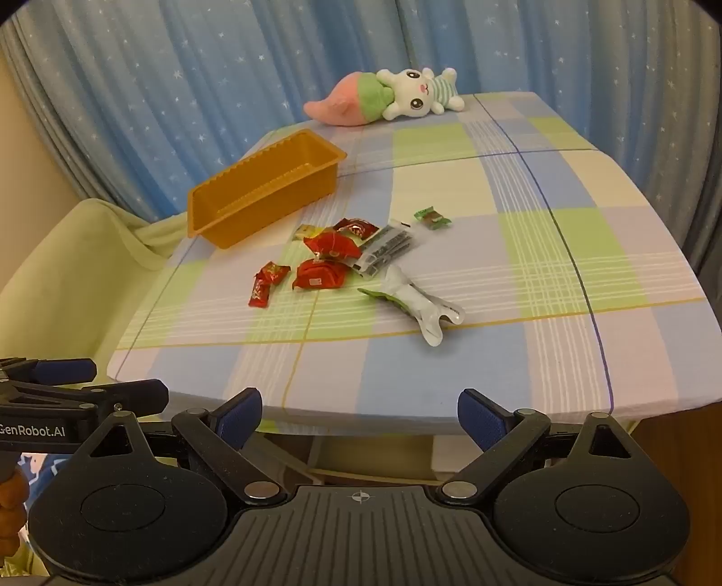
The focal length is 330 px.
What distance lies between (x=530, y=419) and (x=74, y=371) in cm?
30.0

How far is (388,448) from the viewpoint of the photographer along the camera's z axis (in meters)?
0.85

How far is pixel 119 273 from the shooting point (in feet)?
3.84

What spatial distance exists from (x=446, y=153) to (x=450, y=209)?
180 mm

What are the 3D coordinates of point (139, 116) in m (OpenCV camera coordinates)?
(-0.845, -0.748, 0.920)

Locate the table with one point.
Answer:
(542,361)

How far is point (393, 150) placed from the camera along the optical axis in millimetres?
585

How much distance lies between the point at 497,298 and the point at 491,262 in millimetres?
53

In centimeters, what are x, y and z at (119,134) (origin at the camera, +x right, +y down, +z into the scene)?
(-98.7, -72.7, 97.3)

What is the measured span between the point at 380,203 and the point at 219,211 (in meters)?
0.35

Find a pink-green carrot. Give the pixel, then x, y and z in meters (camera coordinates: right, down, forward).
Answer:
[350, 101], at (-0.021, -0.463, 0.640)

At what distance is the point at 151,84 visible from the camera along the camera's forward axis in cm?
82.4

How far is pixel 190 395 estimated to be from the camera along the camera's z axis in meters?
0.34

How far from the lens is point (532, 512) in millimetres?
47

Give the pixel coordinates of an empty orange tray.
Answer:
(264, 189)

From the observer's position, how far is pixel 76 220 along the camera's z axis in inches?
38.80

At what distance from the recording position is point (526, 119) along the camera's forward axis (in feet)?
1.85

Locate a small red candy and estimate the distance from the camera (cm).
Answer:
[266,284], 40.5 cm

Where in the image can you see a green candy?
(432, 219)

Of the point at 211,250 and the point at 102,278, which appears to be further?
the point at 102,278

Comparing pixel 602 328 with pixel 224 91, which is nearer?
pixel 602 328

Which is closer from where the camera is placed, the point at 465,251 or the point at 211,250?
the point at 465,251

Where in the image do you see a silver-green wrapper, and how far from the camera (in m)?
(418, 304), 0.308 m
